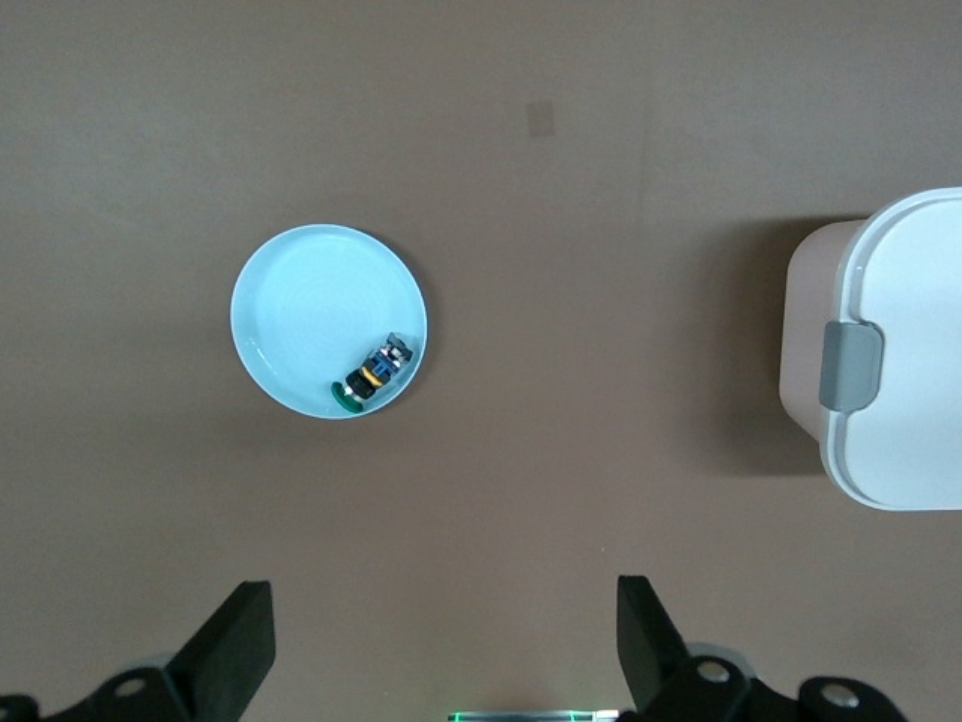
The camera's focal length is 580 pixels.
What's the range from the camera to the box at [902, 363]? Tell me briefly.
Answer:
Somewhere near 40.6cm.
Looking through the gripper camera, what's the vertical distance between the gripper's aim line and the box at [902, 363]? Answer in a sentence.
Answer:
Nudge it 4.4cm up.
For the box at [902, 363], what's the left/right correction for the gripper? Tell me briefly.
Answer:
30.3cm right, more or less.
